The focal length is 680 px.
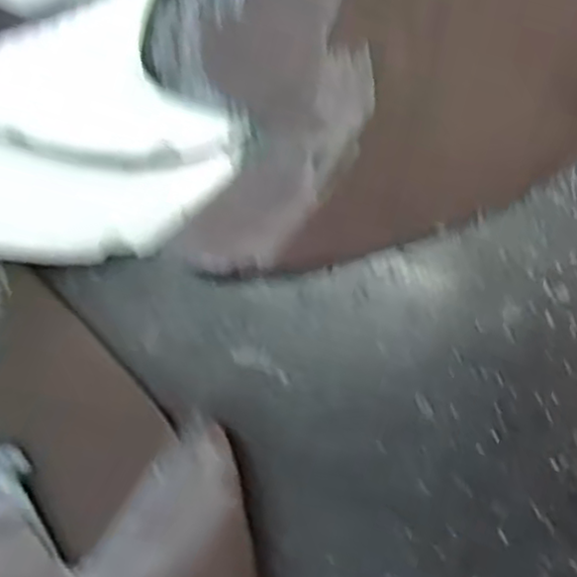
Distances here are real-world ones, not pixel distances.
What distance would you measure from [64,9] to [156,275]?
0.11 meters

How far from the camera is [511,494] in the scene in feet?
0.81

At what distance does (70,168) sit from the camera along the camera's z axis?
27.7 centimetres

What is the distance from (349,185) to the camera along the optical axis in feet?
0.88

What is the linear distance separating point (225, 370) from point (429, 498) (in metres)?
0.09

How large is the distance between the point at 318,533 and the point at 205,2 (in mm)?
209

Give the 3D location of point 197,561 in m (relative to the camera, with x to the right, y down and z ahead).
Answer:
(-0.028, 0.090, 0.256)

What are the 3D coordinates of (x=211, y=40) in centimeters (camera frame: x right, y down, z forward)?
(-3.1, -10.2, 27.6)

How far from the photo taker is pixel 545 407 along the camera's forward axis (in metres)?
0.25

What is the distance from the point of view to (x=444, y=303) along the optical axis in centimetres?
26.0

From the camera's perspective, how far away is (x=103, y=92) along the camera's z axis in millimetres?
276

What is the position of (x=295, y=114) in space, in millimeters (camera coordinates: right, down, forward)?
(3, -72, 276)

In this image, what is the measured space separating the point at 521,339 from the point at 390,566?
9.2 cm

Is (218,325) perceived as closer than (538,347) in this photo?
No

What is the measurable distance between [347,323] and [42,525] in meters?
0.12

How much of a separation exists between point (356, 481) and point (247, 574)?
4.6cm

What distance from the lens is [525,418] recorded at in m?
0.25

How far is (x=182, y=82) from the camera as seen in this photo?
273mm

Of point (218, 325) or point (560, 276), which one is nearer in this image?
point (560, 276)

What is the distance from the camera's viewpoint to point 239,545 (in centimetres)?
25.6

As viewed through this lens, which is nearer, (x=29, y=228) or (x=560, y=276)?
(x=560, y=276)
